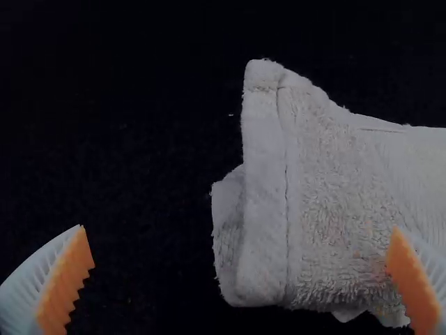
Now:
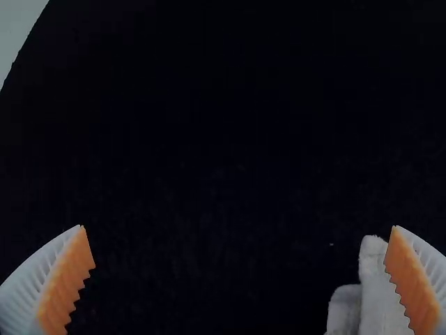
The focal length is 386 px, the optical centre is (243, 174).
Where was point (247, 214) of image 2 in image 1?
[117, 101]
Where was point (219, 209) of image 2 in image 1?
[87, 103]
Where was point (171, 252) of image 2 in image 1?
[37, 166]
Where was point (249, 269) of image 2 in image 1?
[121, 166]
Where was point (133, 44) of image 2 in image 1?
out of view
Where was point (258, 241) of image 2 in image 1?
[132, 129]
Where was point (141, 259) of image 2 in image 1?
[10, 182]
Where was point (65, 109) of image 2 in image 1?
out of view
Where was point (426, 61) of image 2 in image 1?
out of view
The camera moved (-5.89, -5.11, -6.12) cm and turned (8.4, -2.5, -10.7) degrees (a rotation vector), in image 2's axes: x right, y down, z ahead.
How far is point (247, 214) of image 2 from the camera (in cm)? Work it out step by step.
In image 1: (117, 101)
Lens distortion: too large to triangulate
Depth by eye ≈ 27.4 cm
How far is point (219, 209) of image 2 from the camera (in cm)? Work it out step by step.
In image 1: (87, 103)
Lens distortion: too large to triangulate
Depth by eye ≈ 27.5 cm
